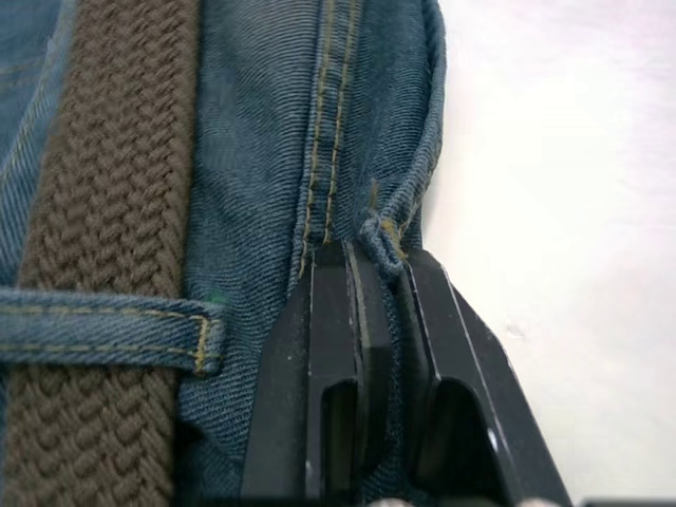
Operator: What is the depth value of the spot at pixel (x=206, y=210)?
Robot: ~10.4 cm.
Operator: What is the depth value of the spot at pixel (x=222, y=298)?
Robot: ~9.3 cm.
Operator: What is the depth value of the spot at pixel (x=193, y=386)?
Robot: ~8.3 cm.
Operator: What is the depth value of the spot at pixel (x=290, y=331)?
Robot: ~6.6 cm.
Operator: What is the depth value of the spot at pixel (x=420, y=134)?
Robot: ~10.2 cm.
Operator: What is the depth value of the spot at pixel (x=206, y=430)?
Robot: ~7.9 cm.
